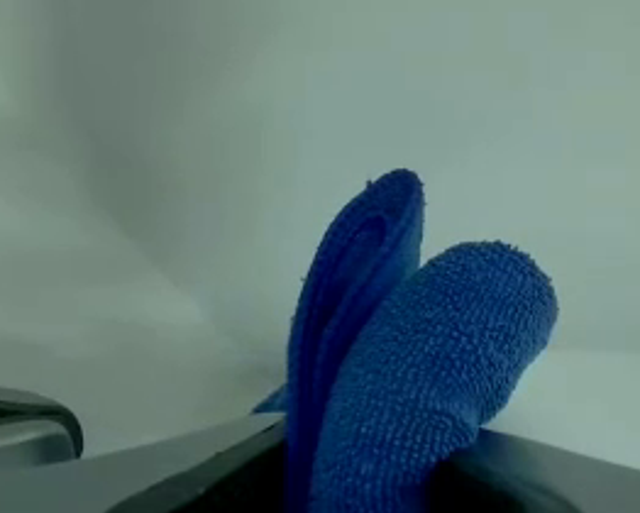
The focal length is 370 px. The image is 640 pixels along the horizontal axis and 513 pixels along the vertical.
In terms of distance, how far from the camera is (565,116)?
0.718 ft

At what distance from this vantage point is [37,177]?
0.475 meters

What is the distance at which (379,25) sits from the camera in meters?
0.230

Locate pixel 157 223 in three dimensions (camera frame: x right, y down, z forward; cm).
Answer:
(-23.2, -4.6, 50.8)

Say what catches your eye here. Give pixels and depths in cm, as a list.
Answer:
- cloth [389, 431]: 7.6 cm

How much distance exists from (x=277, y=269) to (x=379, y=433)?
1.321 feet

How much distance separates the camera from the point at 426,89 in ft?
0.817

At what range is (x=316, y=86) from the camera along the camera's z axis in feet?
0.921

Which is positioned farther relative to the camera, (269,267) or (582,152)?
(269,267)

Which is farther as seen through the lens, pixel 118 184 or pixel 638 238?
pixel 118 184

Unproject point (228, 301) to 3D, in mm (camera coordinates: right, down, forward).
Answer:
(-146, 72, 581)

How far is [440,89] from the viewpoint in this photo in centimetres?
24.4

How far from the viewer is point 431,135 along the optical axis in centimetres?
27.2

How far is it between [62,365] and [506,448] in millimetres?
591

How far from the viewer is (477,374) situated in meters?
0.082

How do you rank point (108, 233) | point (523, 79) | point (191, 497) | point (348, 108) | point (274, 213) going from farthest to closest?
point (108, 233) → point (274, 213) → point (348, 108) → point (523, 79) → point (191, 497)

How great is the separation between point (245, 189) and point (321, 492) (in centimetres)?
34.9

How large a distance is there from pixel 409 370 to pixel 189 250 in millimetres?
489
